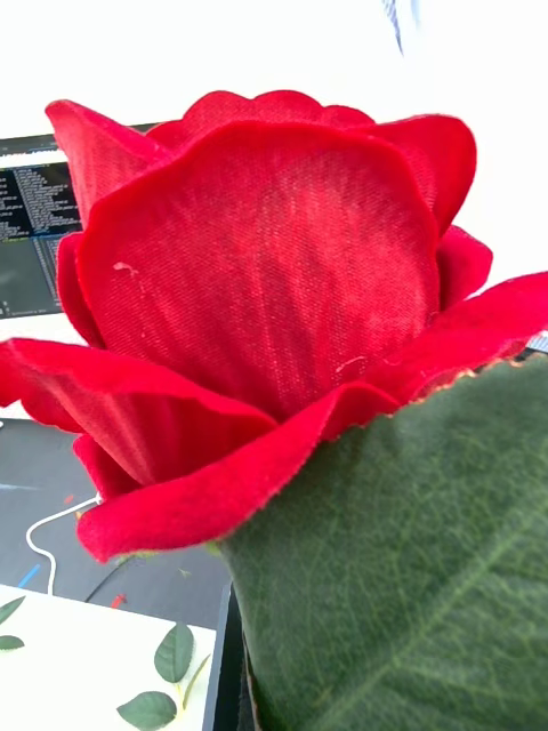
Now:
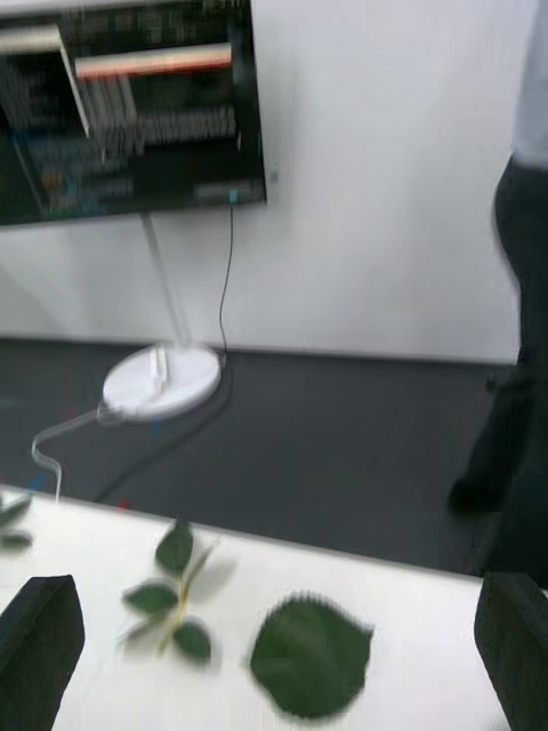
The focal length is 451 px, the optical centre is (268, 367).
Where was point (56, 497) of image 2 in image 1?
[49, 591]
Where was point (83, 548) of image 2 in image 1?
[78, 651]
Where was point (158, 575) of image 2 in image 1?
[155, 681]
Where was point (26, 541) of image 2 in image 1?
[18, 644]
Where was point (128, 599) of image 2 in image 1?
[122, 710]
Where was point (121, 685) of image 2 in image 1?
out of view
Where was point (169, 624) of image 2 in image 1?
out of view
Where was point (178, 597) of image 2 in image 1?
[176, 708]
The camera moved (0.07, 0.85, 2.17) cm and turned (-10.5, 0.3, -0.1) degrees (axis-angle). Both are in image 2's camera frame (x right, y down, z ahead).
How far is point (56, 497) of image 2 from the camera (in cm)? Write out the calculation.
Same point in image 1: (49, 591)
Lens distortion: small
Corrected for the turn = (49, 591) rotated by (10.5, -0.3, 0.1) degrees = (61, 496)
Parallax in x = 61 - 56 = 5 px, too small to triangulate
Estimated depth ~ 159.4 cm
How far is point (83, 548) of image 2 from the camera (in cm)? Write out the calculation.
Same point in image 1: (78, 651)
Lens distortion: small
Corrected for the turn = (78, 651) rotated by (10.5, -0.3, 0.1) degrees = (92, 547)
Parallax in x = 92 - 83 = 9 px, too small to triangulate
Estimated depth ~ 49.5 cm
